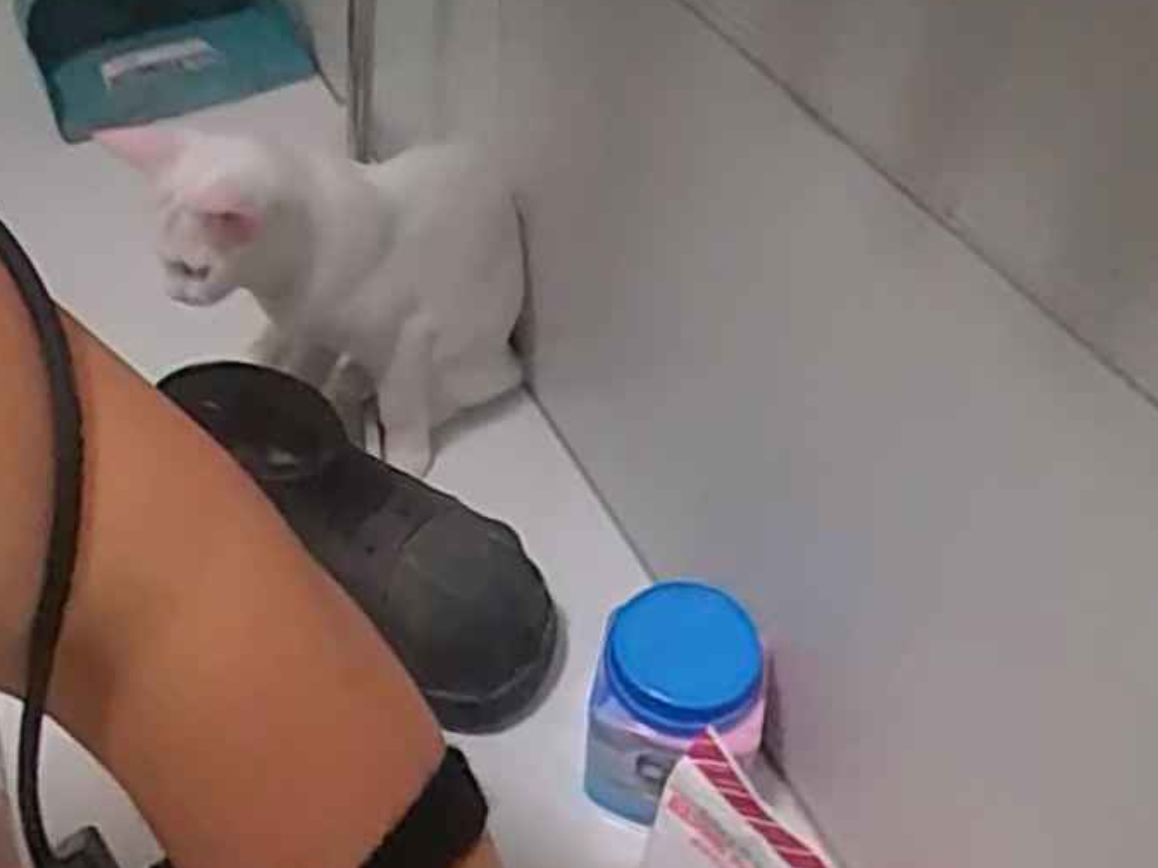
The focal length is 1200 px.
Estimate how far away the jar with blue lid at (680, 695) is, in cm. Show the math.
Opposite edges: (649, 586), (649, 826)
True size ≈ 12.5 cm
Size in the image = 826 - 586 = 240 px
Depth = focal length * true size / size in the image = 1200 * 12.5 / 240 = 62.5 cm
